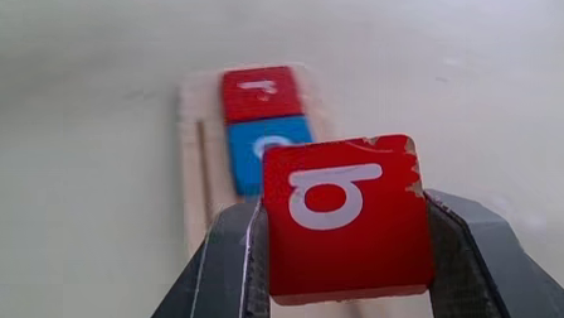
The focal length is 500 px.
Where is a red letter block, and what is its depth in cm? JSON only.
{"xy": [345, 201], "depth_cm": 9.8}
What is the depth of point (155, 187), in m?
0.191
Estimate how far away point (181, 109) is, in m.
0.216
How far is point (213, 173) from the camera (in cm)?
19.3
